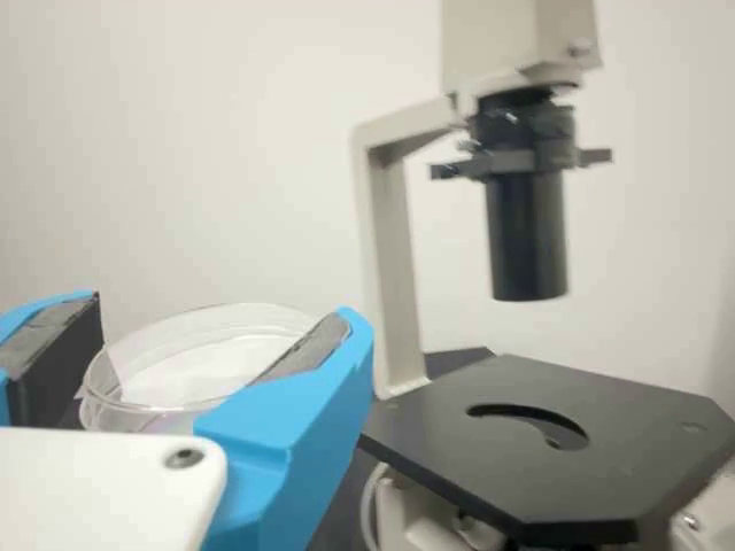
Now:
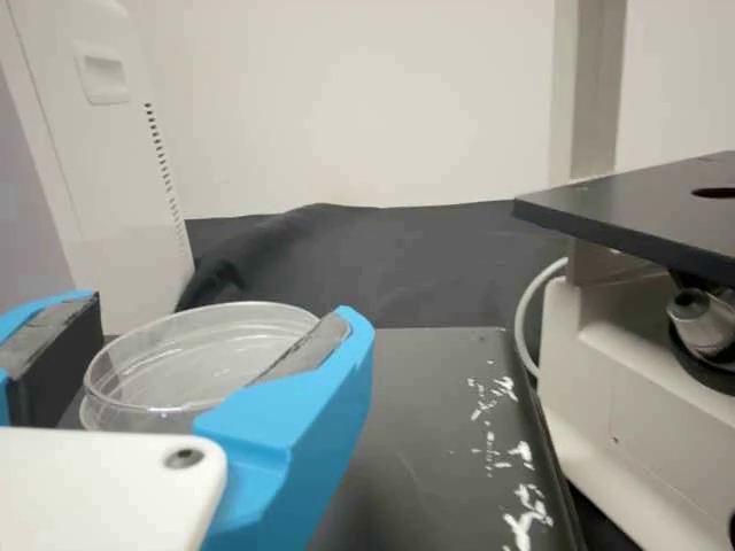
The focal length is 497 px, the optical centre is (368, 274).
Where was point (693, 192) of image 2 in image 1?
[466, 410]
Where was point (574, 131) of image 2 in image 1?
[387, 348]
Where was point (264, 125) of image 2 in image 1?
[131, 297]
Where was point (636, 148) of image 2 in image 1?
[471, 308]
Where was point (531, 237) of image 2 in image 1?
hidden
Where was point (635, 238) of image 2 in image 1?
[416, 469]
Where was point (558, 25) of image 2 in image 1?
[365, 268]
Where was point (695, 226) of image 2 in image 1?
[456, 456]
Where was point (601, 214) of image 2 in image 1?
[396, 440]
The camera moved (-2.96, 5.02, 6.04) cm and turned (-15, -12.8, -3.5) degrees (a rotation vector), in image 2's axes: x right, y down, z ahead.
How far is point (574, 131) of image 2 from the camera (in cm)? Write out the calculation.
Match in image 1: (387, 348)
Lens distortion: small
With the camera's turn undone = (387, 348) rotated by (15, 12.8, 3.5) degrees = (501, 221)
Disparity in y = 221 − 131 = 90 px
Pixels from centre = 221 − 274 = -53 px
Depth = (focal length × move down − pixels from centre × move ahead) / disparity = (497 × 5.02 − (-53) × 6.04) / 90 = (2494.94 − (-320.12)) / 90 = 2815.06 / 90 = 31.3 cm
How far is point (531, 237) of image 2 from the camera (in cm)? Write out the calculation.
Match in image 1: hidden, so can't triangulate
Depth ≈ 78.8 cm
